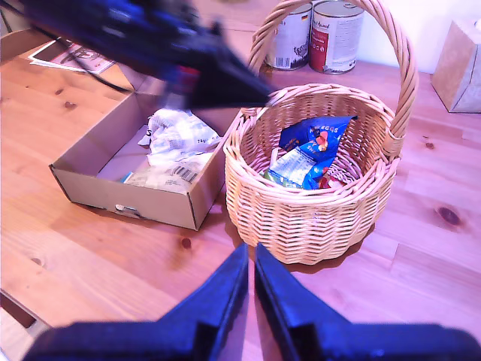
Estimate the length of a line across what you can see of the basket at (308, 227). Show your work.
Physical span ≈ 23.7 cm
Opposite edges: (240, 236), (414, 61)
Span in pixels = √((414 − 240)² + (236 − 61)²) = 247 px
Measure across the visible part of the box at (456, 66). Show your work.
Physical span ≈ 15.5 cm
Opposite edges: (456, 20), (456, 111)
Span in pixels = 111 − 20 = 91 px
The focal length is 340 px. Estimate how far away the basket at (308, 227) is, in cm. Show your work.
Distance from the camera = focal length × physical span / span in pixels = 340 × 23.7 / 247 = 32.6 cm
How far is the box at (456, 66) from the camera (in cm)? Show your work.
Distance from the camera = focal length × physical span / span in pixels = 340 × 15.5 / 91 = 57.9 cm
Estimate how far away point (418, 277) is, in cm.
37.3
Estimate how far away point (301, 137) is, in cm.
36.7
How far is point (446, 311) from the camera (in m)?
0.34
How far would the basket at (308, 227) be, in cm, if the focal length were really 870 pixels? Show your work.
Distance from the camera = focal length × physical span / span in pixels = 870 × 23.7 / 247 = 83.5 cm
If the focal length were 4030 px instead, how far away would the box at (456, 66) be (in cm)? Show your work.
Distance from the camera = focal length × physical span / span in pixels = 4030 × 15.5 / 91 = 686.4 cm
